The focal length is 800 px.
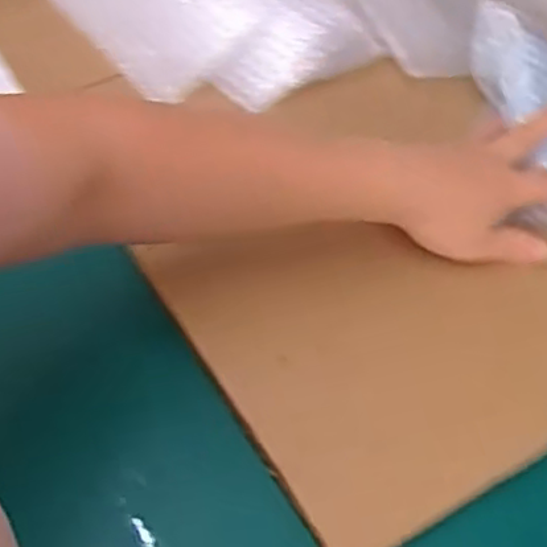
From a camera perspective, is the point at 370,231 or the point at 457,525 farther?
the point at 370,231

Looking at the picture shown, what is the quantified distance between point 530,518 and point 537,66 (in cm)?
34.4

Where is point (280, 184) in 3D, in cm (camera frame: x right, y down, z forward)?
(0.4, -5.2, 46.6)

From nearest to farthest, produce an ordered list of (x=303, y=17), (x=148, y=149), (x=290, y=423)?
(x=148, y=149) → (x=290, y=423) → (x=303, y=17)

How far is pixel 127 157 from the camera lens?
0.429 m

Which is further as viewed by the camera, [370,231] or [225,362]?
[370,231]

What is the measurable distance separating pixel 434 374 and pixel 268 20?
12.87 inches

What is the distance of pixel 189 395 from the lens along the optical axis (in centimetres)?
50.1

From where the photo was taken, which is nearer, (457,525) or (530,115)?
(457,525)

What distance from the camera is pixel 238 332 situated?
1.708 ft

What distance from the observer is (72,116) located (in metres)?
0.413

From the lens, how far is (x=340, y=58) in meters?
0.678

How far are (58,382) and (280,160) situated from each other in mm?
193

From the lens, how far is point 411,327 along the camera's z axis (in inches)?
21.16

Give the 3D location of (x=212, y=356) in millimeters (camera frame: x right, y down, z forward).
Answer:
(-39, 52, 511)

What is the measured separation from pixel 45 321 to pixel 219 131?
16.9 cm

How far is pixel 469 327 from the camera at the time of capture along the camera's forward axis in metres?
0.543

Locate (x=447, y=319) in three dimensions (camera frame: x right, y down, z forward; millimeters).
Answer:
(114, 29, 544)

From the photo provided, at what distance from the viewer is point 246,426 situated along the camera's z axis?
0.491m

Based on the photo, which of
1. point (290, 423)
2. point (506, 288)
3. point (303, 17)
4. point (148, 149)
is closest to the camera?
point (148, 149)

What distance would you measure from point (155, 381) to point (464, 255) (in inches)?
8.91

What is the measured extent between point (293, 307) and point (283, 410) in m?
0.071

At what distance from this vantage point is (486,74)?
646mm
